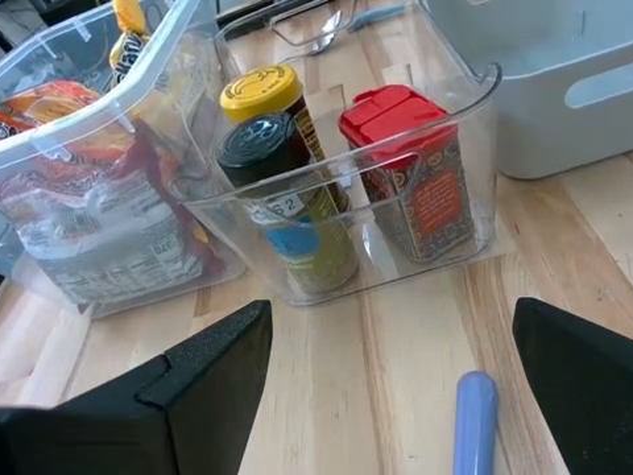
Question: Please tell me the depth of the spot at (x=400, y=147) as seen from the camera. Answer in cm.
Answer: The spot at (x=400, y=147) sits 19.5cm from the camera.

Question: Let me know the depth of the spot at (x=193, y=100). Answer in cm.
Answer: The depth of the spot at (x=193, y=100) is 29.9cm.

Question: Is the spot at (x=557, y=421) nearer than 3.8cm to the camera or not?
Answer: No

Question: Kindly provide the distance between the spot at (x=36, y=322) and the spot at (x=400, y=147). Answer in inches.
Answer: The spot at (x=36, y=322) and the spot at (x=400, y=147) are 13.7in apart.

